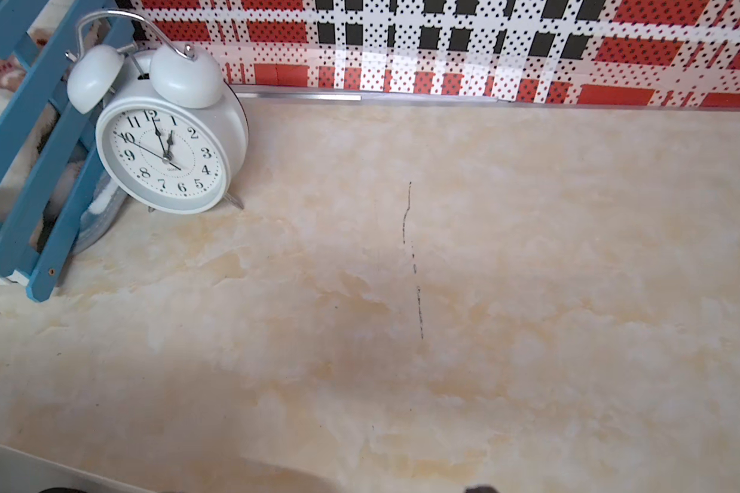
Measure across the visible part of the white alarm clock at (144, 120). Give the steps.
Real span ≈ 11.1 cm
Opposite edges: (97, 145), (223, 79)
Apparent span = sqrt((223 - 97)^2 + (145 - 79)^2) = 142 px
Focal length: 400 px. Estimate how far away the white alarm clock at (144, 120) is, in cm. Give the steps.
Distance = focal length * real span / apparent span = 400 * 11.1 / 142 = 31.3 cm
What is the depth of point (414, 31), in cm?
41.5
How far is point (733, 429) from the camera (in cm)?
26.2
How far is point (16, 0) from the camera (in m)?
0.302
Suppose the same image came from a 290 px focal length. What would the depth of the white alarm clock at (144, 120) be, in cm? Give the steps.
Distance = focal length * real span / apparent span = 290 * 11.1 / 142 = 22.7 cm
